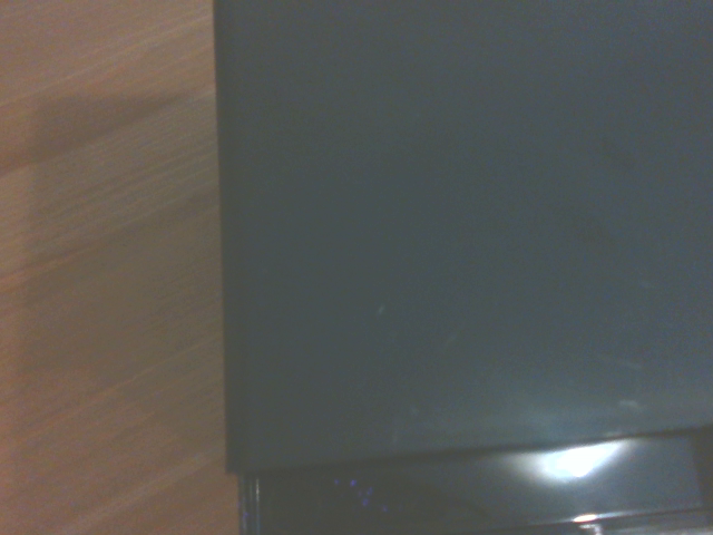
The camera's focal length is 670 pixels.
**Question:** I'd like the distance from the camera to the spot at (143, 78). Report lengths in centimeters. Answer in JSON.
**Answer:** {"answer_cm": 32.3}

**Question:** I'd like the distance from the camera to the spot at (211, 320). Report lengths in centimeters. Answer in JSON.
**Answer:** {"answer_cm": 29.5}

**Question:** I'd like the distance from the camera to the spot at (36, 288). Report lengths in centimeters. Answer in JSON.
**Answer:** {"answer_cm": 28.9}

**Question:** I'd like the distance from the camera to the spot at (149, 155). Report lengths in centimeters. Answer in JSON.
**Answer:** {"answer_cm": 31.2}

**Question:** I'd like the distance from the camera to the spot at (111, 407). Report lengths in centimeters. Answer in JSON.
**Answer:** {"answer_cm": 27.9}

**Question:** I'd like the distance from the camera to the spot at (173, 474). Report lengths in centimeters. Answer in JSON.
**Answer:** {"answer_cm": 27.5}

